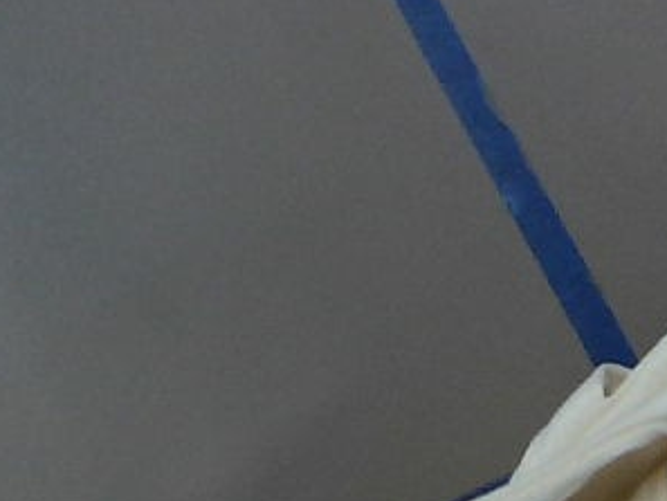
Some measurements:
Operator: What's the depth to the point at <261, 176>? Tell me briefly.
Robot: The point at <261, 176> sits 26.5 cm from the camera.
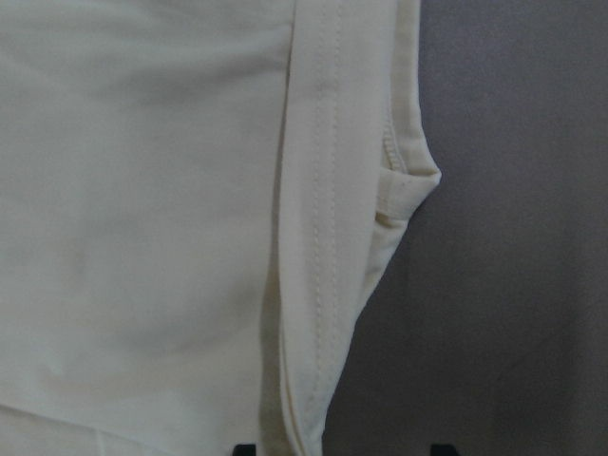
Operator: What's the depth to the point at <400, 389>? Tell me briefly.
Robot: The point at <400, 389> sits 16.9 cm from the camera.
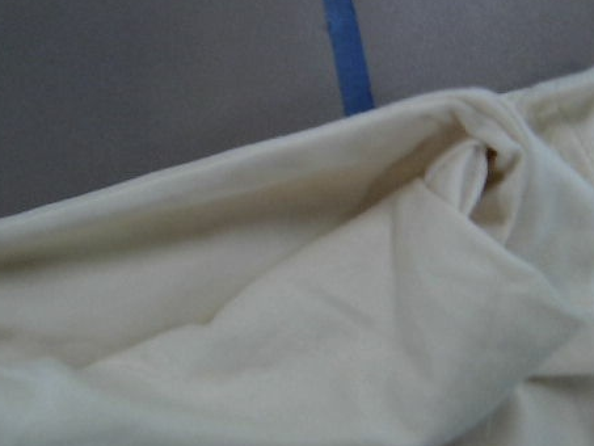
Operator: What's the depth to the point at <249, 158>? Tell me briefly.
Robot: The point at <249, 158> sits 17.3 cm from the camera.
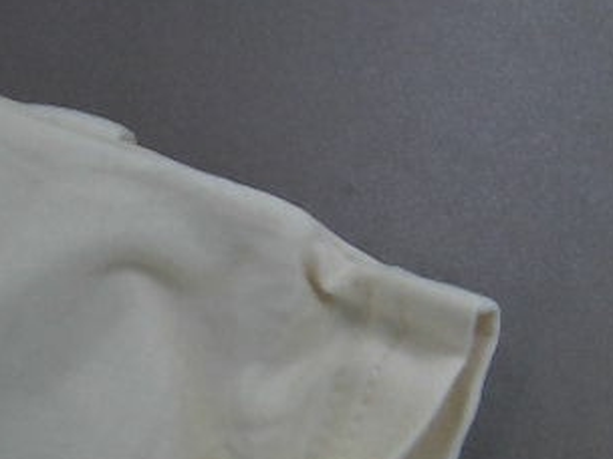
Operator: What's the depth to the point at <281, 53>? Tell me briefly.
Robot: The point at <281, 53> sits 19.1 cm from the camera.
